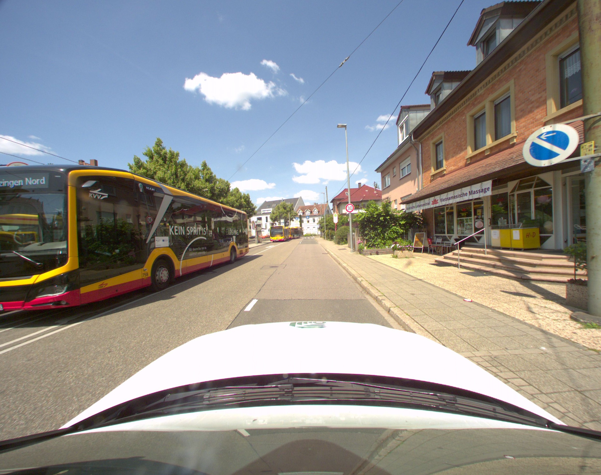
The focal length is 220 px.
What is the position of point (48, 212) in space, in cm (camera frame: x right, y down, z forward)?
(-485, -44, 426)

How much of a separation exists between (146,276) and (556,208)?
11967 mm

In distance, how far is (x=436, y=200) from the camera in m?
10.6

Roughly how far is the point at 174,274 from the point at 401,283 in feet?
23.2

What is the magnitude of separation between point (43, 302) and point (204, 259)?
17.4ft

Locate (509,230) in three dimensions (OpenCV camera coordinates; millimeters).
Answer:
(6848, -198, 7506)

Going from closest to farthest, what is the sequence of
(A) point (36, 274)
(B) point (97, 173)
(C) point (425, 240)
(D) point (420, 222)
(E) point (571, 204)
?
(A) point (36, 274)
(B) point (97, 173)
(E) point (571, 204)
(C) point (425, 240)
(D) point (420, 222)

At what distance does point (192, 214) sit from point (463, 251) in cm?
1097

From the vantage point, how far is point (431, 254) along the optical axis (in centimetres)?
1183

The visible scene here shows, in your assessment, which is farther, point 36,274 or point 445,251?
point 445,251

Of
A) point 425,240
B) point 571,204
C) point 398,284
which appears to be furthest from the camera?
point 425,240

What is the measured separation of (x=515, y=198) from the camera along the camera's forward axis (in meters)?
7.74

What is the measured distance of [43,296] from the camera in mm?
4046

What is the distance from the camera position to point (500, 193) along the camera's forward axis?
347 inches

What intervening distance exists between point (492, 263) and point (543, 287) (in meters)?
1.91

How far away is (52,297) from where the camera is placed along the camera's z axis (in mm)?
4036

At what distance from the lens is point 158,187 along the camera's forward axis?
669 centimetres

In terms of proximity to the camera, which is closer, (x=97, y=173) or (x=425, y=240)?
(x=97, y=173)

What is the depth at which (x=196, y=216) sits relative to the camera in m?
9.21

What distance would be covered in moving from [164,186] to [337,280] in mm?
6257

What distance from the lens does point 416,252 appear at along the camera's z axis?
13.3 m

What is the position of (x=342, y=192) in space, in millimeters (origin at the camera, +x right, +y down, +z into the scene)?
(8723, -9957, 52403)
